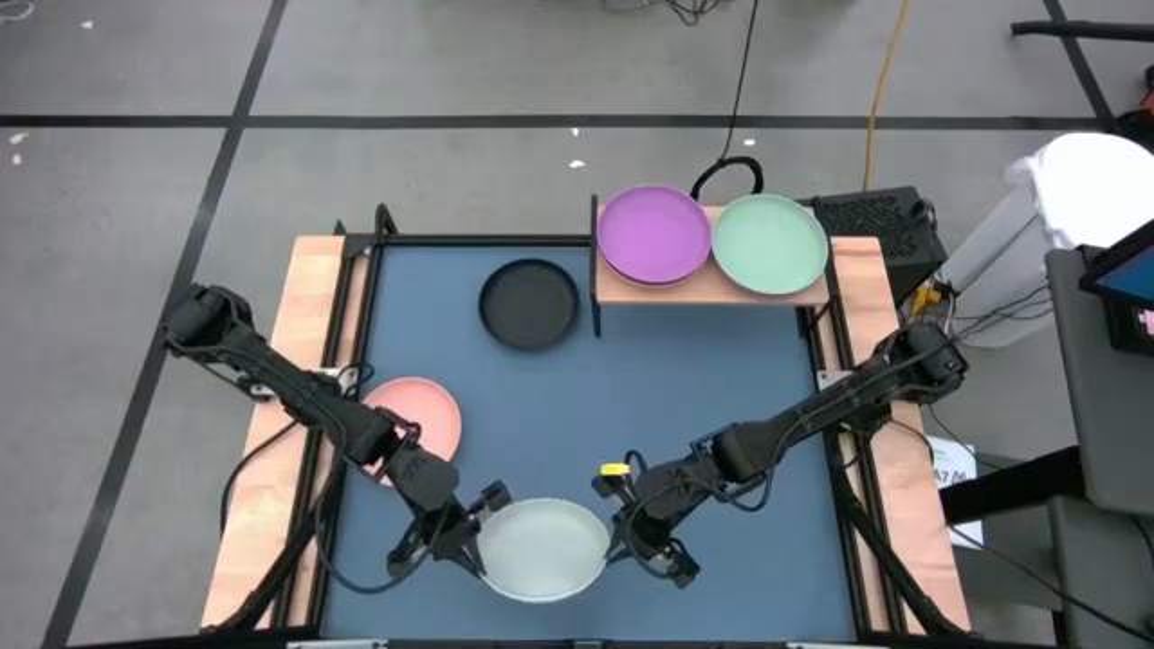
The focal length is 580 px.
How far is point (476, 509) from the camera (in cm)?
77.8
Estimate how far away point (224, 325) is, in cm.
71.1
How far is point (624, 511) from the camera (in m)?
0.76
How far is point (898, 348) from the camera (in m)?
0.69
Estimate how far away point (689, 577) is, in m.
0.72
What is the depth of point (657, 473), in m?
0.67
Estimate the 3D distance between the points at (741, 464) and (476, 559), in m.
0.38
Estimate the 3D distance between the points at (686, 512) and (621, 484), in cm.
9.5
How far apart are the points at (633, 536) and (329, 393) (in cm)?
40.9
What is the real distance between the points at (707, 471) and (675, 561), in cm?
13.9
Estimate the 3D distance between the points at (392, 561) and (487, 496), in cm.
14.3
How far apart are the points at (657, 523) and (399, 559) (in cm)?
33.2
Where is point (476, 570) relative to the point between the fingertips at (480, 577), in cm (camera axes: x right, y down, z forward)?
-0.4, -1.1, -0.3
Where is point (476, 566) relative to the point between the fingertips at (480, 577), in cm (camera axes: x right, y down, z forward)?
-0.3, -2.0, -1.1
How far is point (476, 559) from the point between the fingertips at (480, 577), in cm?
3.3
